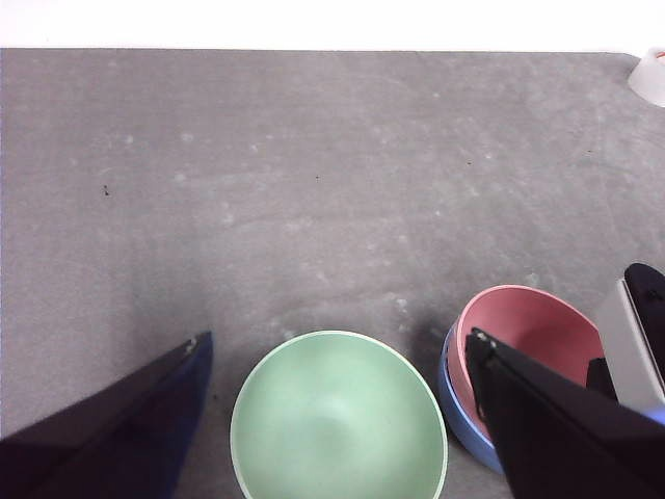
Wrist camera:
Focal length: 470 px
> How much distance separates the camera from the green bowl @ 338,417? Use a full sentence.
From the lens, the green bowl @ 338,417 is about 39.1 centimeters away.
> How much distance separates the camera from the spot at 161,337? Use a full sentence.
From the lens, the spot at 161,337 is about 41.8 centimeters away.
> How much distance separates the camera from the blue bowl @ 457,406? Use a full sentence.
From the lens, the blue bowl @ 457,406 is about 36.0 centimeters away.
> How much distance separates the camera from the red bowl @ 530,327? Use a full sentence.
From the lens, the red bowl @ 530,327 is about 41.9 centimeters away.
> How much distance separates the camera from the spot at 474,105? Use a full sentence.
From the lens, the spot at 474,105 is about 77.6 centimeters away.
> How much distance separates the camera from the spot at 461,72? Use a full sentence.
From the lens, the spot at 461,72 is about 83.9 centimeters away.
